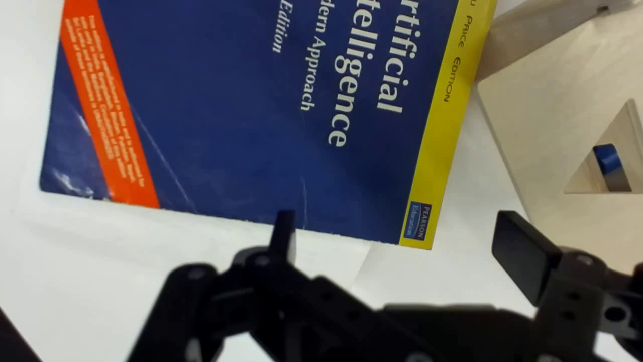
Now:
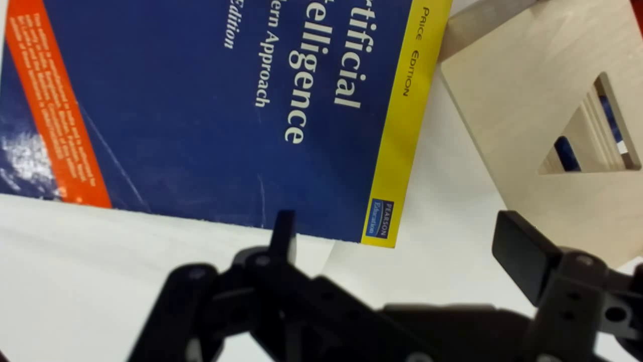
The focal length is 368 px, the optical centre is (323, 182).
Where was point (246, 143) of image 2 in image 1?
[290, 146]
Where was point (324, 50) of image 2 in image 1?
[369, 56]
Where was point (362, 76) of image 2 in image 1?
[405, 82]
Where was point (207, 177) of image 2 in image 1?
[252, 179]
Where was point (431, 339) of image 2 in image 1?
on the gripper
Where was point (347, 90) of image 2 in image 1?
[390, 95]
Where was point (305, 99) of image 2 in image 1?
[349, 103]
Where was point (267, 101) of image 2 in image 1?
[312, 105]
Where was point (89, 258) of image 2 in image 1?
[131, 256]
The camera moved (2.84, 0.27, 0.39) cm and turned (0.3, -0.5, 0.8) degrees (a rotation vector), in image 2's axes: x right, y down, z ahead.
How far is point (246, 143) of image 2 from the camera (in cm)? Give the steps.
Match in image 1: (290, 146)
Lens distortion: small
With the camera's turn undone = (290, 146) rotated by (-0.3, 0.5, -0.8) degrees = (293, 148)
Disparity in x = 293 - 246 = 47 px
Pixels from centre = 293 - 323 = -30 px
Depth = (focal length × move right - pixels from centre × move ahead) / disparity = (368 × 2.84 - (-30) × 0.39) / 47 = (1045.12 - (-11.7)) / 47 = 1056.82 / 47 = 22.5 cm
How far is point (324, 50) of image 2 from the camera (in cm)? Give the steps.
Match in image 1: (369, 56)
Lens distortion: small
With the camera's turn undone = (369, 56) rotated by (-0.3, 0.5, -0.8) degrees = (370, 57)
Disparity in x = 370 - 324 = 46 px
Pixels from centre = 370 - 323 = 47 px
Depth = (focal length × move right - pixels from centre × move ahead) / disparity = (368 × 2.84 - 47 × 0.39) / 46 = (1045.12 - 18.33) / 46 = 1026.79 / 46 = 22.3 cm
